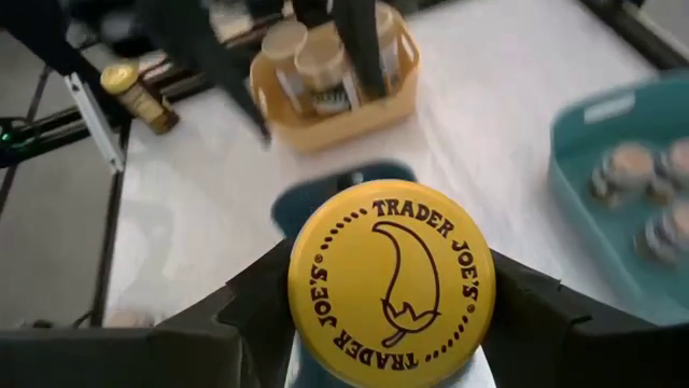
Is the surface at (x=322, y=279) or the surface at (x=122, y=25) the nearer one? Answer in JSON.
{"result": "surface at (x=322, y=279)"}
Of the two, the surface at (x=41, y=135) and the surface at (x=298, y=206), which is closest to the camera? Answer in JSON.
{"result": "surface at (x=298, y=206)"}
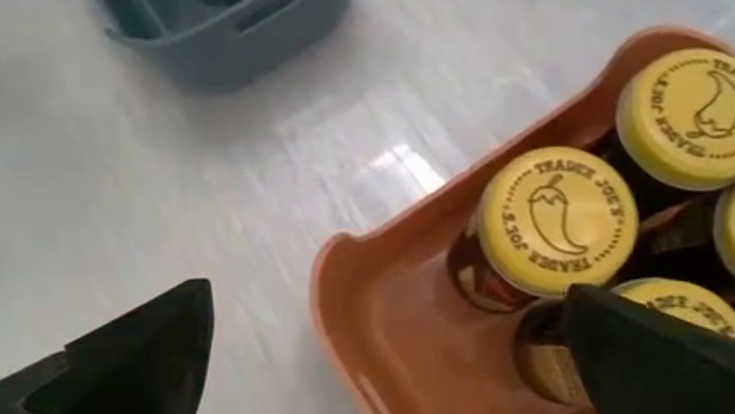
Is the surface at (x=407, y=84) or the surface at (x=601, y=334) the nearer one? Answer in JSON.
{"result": "surface at (x=601, y=334)"}
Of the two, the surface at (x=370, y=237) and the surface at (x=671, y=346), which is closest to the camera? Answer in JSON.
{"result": "surface at (x=671, y=346)"}
